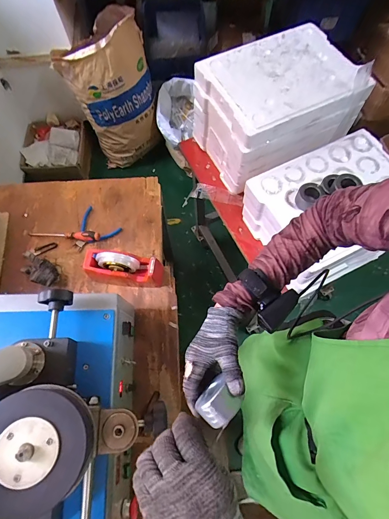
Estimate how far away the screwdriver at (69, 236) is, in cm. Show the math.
Opposite edges: (30, 236), (100, 236)
Physical size parallel to the image plane ~ 21.2 cm
Size in pixels = 100 - 30 = 70 px
Focal length ~ 300 px
Distance = focal length * physical size / size in pixels = 300 * 21.2 / 70 = 90.9 cm
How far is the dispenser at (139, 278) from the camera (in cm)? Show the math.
Opposite edges: (82, 264), (164, 275)
Physical size parallel to the image plane ~ 22.7 cm
Size in pixels = sqrt((164 - 82)**2 + (275 - 264)**2) = 83 px
Distance = focal length * physical size / size in pixels = 300 * 22.7 / 83 = 82.0 cm
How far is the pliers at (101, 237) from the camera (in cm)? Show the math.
Opposite edges: (86, 209), (119, 234)
Physical size parallel to the image plane ~ 12.7 cm
Size in pixels = sqrt((119 - 86)**2 + (234 - 209)**2) = 41 px
Distance = focal length * physical size / size in pixels = 300 * 12.7 / 41 = 92.9 cm
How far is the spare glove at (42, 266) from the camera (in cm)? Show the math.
Opposite edges: (23, 256), (59, 274)
Physical size parallel to the image plane ~ 11.5 cm
Size in pixels = sqrt((59 - 23)**2 + (274 - 256)**2) = 40 px
Distance = focal length * physical size / size in pixels = 300 * 11.5 / 40 = 86.2 cm
